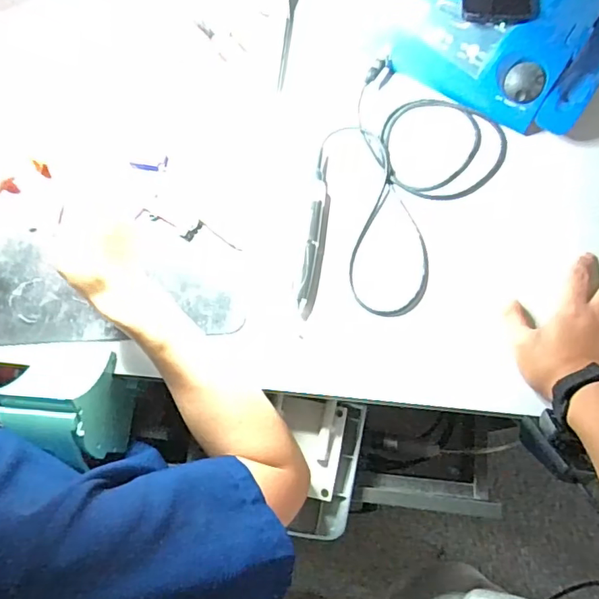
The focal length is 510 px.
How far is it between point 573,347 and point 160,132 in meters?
0.510

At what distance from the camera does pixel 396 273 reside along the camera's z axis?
550 millimetres

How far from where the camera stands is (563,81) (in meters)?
0.572

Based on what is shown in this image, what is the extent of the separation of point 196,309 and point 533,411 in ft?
1.150

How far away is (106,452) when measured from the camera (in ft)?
1.777

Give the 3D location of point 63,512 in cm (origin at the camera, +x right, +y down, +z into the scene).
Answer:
(-13.3, 12.0, 28.8)

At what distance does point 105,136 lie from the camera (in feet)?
1.979

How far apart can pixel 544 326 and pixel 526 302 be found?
3.7cm

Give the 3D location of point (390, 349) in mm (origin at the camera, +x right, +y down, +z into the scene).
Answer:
(95, 52, 533)

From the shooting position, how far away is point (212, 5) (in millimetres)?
685

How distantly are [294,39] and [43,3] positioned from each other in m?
0.310

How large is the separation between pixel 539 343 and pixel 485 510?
0.202 m

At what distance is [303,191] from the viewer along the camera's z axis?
580 millimetres

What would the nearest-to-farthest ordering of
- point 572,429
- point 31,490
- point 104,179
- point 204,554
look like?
point 31,490
point 204,554
point 572,429
point 104,179

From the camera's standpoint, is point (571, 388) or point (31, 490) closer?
point (31, 490)

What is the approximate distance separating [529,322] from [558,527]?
1.035 metres

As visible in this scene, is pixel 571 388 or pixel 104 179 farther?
pixel 104 179

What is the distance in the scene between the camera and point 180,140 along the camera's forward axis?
0.620 meters

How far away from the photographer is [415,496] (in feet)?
1.879

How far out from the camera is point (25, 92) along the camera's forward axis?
58.4cm

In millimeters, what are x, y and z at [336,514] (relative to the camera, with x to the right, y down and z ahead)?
(41, 236, 561)

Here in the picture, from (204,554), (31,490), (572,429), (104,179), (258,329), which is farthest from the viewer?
(104,179)

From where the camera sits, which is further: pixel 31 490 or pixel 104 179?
pixel 104 179
